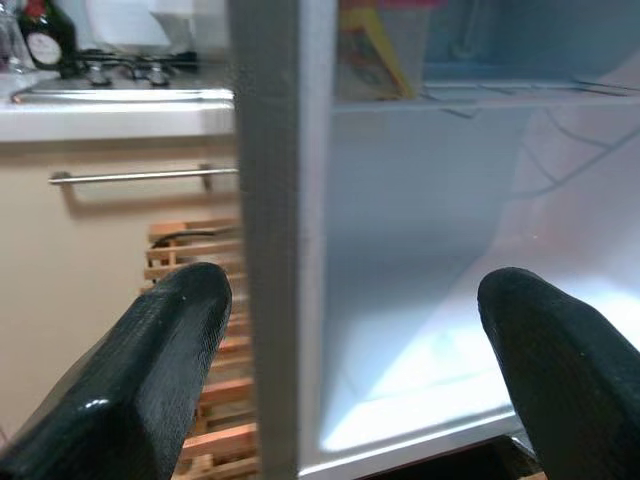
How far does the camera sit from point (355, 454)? 268 mm.
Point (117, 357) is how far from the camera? 62 mm.
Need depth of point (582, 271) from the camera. 438 mm.
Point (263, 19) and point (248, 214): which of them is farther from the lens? Point (248, 214).
